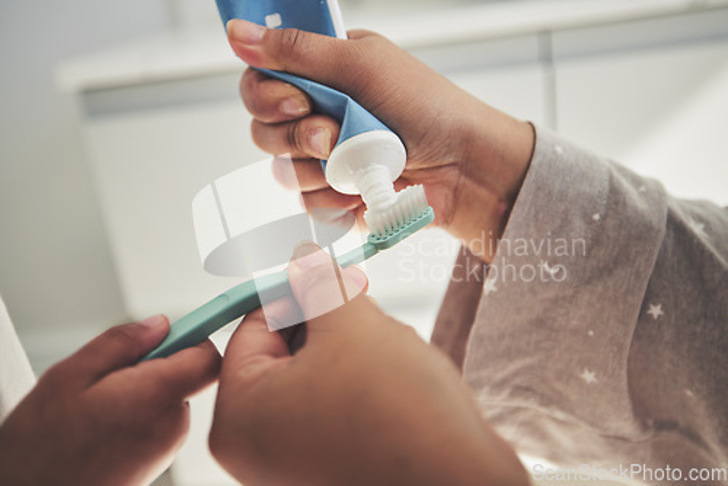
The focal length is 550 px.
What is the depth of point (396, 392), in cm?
16.6
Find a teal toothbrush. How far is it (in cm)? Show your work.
Location: (278, 280)
Opposite edges: (144, 358), (430, 207)
Apparent size = sqrt((430 - 144)**2 + (358 - 207)**2) = 323 px
True size ~ 14.0 cm
Depth = focal length * true size / apparent size = 550 * 14.0 / 323 = 23.8 cm
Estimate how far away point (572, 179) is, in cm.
31.8
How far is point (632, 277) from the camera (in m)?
0.302
